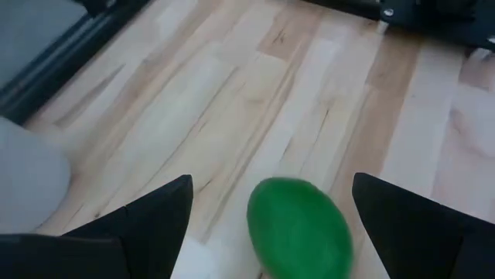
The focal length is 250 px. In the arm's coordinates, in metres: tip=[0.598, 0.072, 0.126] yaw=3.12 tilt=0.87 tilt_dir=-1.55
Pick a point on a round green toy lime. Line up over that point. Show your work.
Round green toy lime: at (298, 227)
Going straight down, the gripper lands at: (269, 218)
Offset right in the picture: about 0.017 m
Offset up in the picture: about -0.007 m
Picture right, in the arm's axes = (cos(yaw), sin(yaw)) = (cos(3.12), sin(3.12)) = (-1.000, 0.022)
Picture up, in the arm's axes = (-sin(yaw), cos(yaw)) = (-0.022, -1.000)
Move = offset right * picture right + offset up * picture up = 0.017 * (-1.000, 0.022) + (-0.007) * (-0.022, -1.000) = (-0.017, 0.007) m
Target = tip + move = (0.598, 0.072) + (-0.017, 0.007) = (0.581, 0.079) m
Distance to move = sqrt((-0.017)^2 + 0.007^2) = 0.018 m
Lined up before the move (within 0.02 m)? 0.018 < 0.02, so yes
